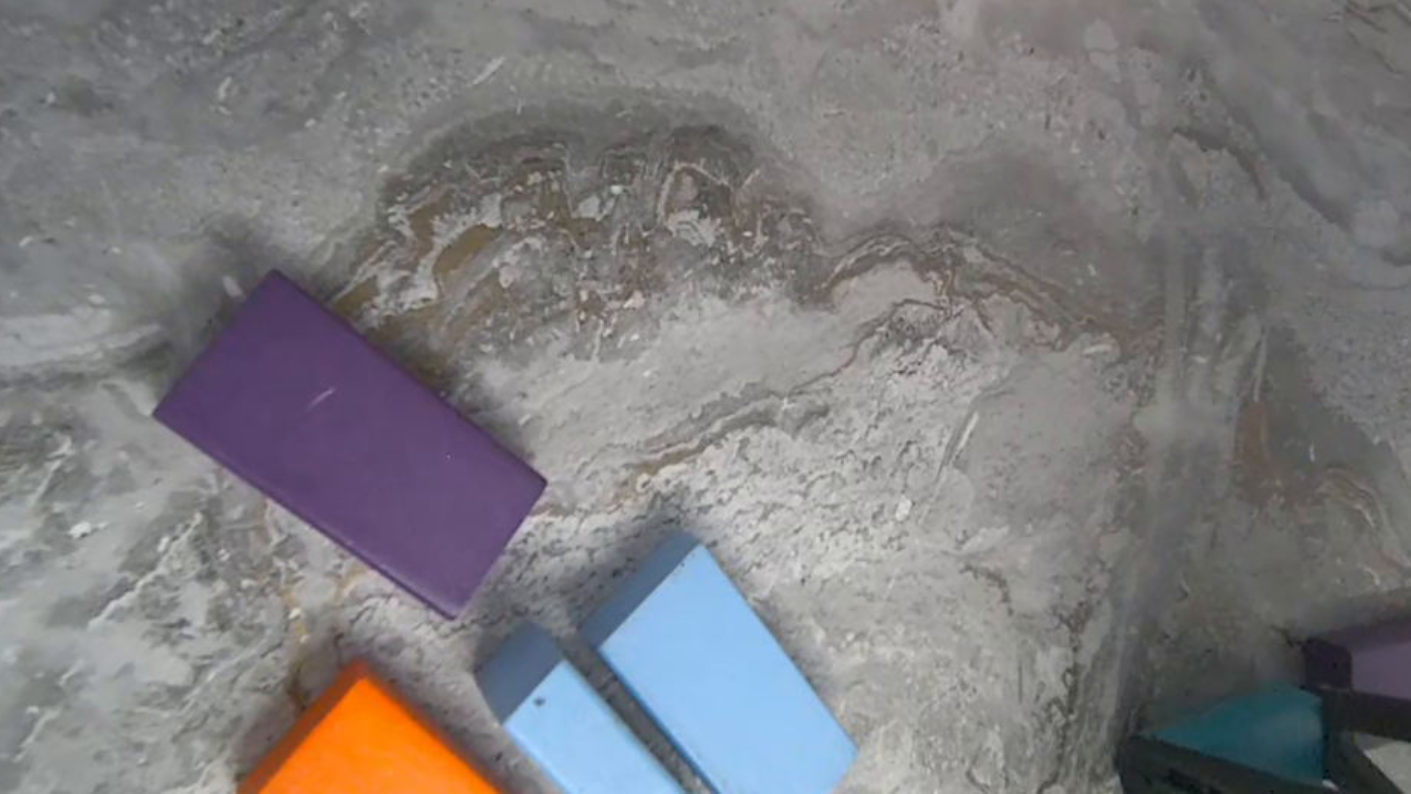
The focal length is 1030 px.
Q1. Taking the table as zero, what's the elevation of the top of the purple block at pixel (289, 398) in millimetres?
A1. 16 mm.

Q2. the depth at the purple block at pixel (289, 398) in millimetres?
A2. 173 mm.

